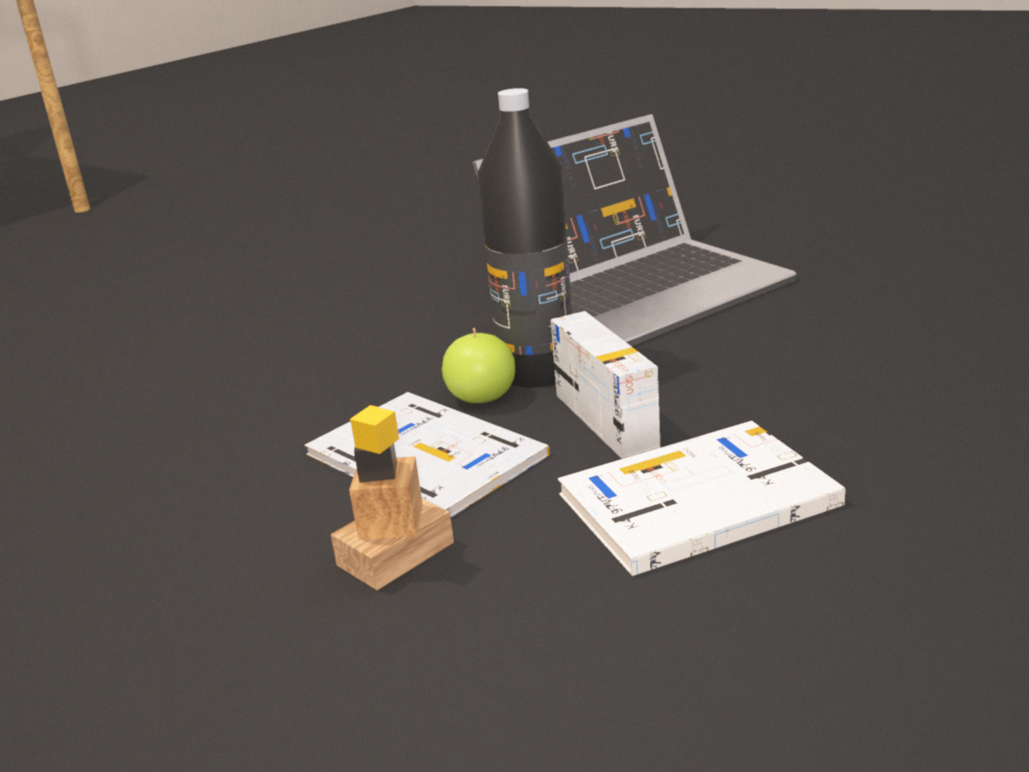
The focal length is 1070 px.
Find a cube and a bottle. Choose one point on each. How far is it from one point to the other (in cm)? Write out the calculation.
Cube: at (388, 503), depth ≈ 86.5 cm
Bottle: at (525, 239), depth ≈ 110.2 cm
Offset in the image plane ≈ 27.0 cm
Depth offset = 110.2 - 86.5 = 23.7 cm
Total distance = √(offset in the image plane² + depth offset²) = √(27.0² + 23.7²) = 35.9 cm
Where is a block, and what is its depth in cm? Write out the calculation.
Location: (375, 429)
Edge pixels: (370, 405), (378, 453)
Apparent size = √((378 - 370)² + (453 - 405)²) = 49 px
Physical size ≈ 4.0 cm
Distance from the camera = focal length · physical size / apparent size = 1070 · 4.0 / 49 = 87.3 cm
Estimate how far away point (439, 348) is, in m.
1.295
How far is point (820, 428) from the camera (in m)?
1.043
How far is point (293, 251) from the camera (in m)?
1.678
